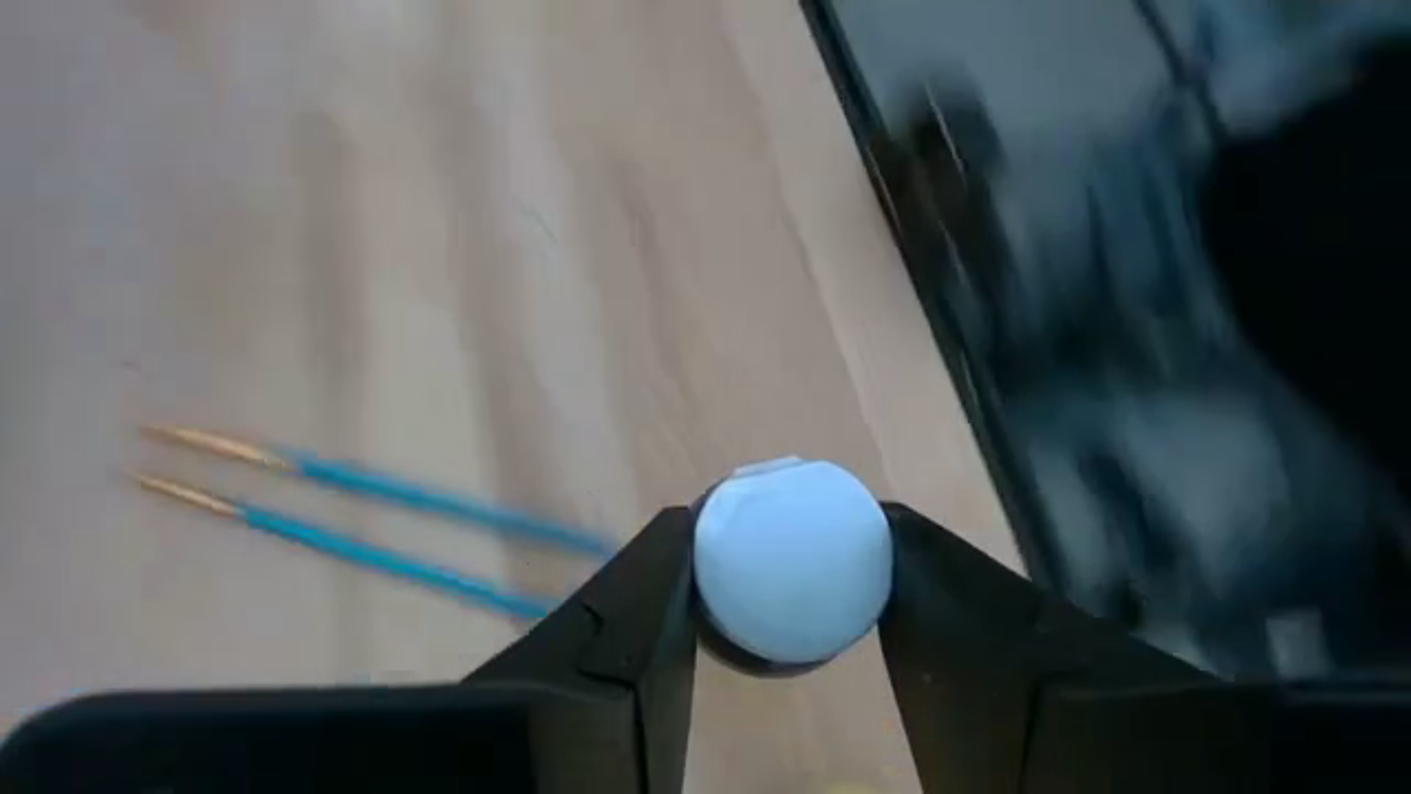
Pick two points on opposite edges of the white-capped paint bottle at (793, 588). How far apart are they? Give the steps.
True size: about 2.8 cm
Endpoints: (793, 459), (793, 673)
Size in pixels = 673 - 459 = 214 px
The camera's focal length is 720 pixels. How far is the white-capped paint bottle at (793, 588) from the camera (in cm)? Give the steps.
Depth = focal length * true size / size in pixels = 720 * 2.8 / 214 = 9.4 cm
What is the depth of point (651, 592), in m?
0.076
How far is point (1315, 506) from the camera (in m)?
0.520
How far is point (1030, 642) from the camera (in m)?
0.064
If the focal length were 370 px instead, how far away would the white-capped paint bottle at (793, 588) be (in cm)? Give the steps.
Depth = focal length * true size / size in pixels = 370 * 2.8 / 214 = 4.8 cm
